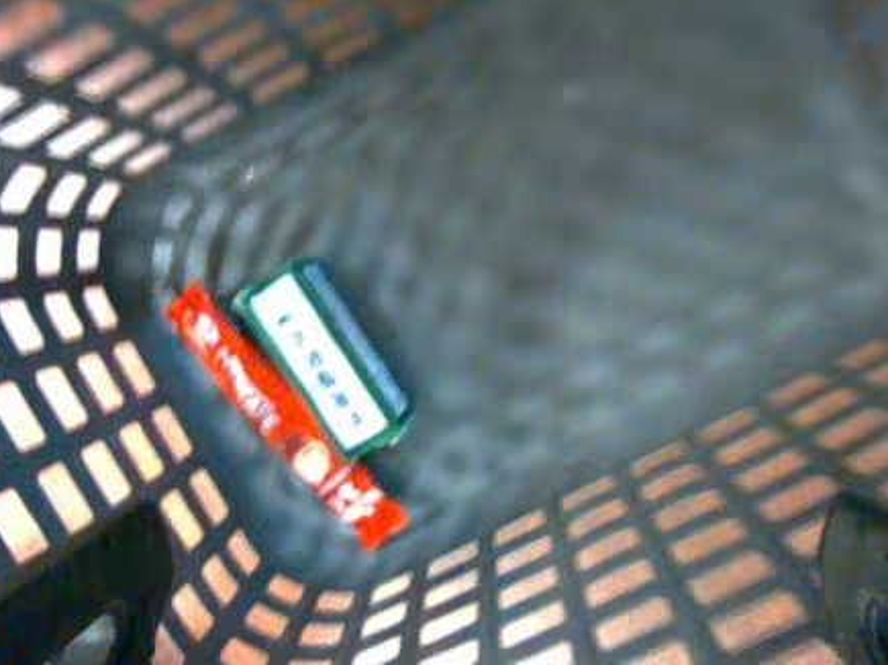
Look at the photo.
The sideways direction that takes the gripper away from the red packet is right.
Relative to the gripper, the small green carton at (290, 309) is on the left.
